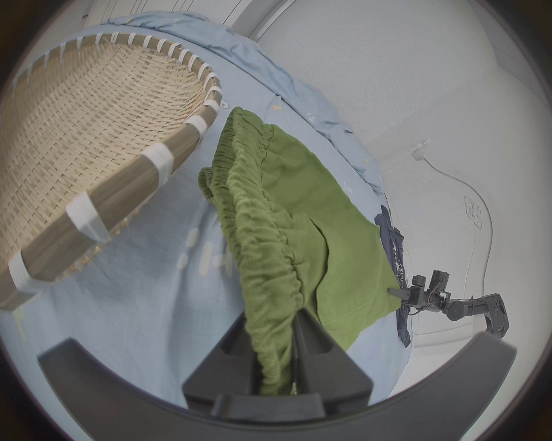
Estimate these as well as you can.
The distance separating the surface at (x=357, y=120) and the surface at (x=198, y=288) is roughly 182.4cm.
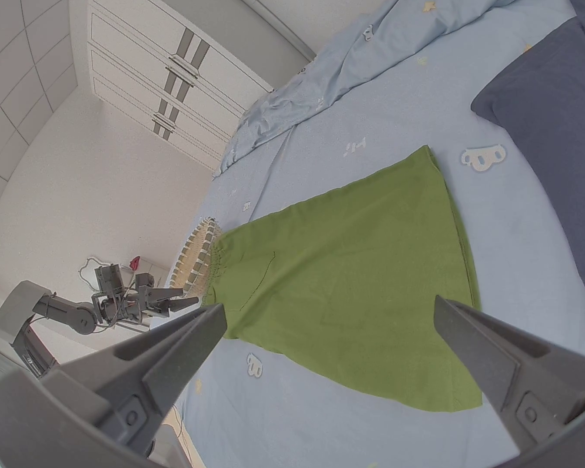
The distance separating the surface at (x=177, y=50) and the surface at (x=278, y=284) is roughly 157.1cm.
